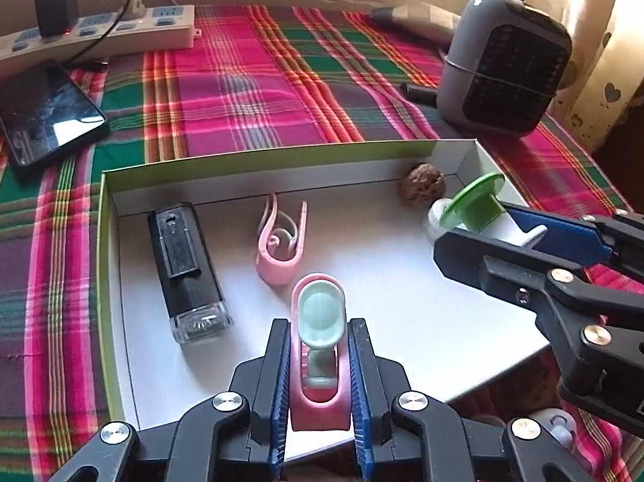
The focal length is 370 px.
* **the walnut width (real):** 3.0 cm
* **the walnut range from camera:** 21.6 cm
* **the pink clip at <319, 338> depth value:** 10.6 cm
